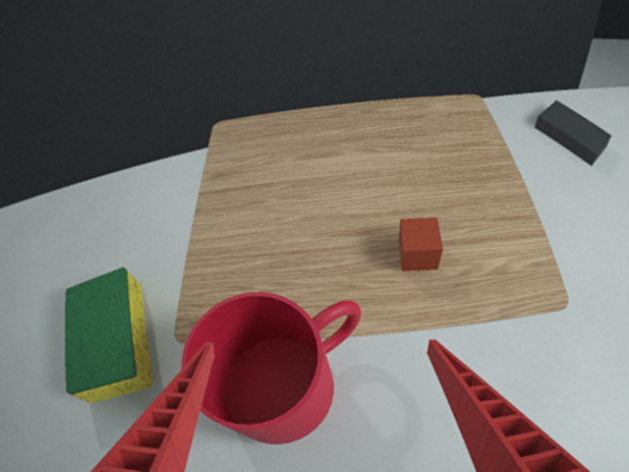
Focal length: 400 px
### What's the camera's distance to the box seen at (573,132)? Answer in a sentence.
The camera is 39.3 centimetres from the box seen at (573,132).

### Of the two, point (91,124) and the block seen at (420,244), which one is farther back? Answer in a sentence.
Point (91,124) is deeper.

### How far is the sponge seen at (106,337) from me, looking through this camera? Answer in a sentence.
That's 30.3 centimetres.

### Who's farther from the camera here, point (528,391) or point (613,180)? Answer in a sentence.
Point (613,180) is the more distant one.

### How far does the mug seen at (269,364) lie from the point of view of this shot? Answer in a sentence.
I'd say 30.9 centimetres.

